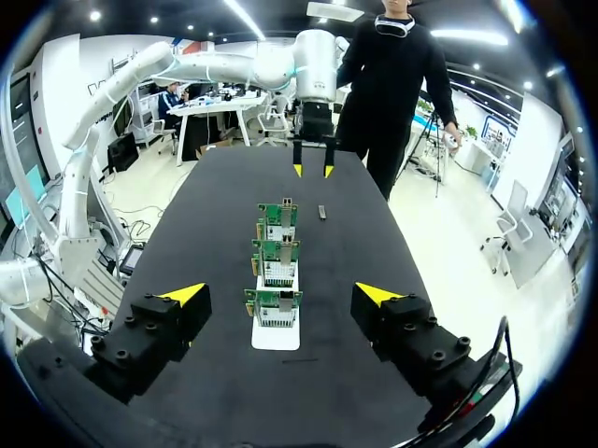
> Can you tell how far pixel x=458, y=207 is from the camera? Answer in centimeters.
Approx. 189.8 cm.
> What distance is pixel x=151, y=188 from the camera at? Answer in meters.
Approx. 1.934 m.
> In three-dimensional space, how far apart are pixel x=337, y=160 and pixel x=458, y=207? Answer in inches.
Approx. 92.5 in.
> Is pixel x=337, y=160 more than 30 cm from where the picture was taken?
Yep.
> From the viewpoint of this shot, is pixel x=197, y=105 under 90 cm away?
Nope.
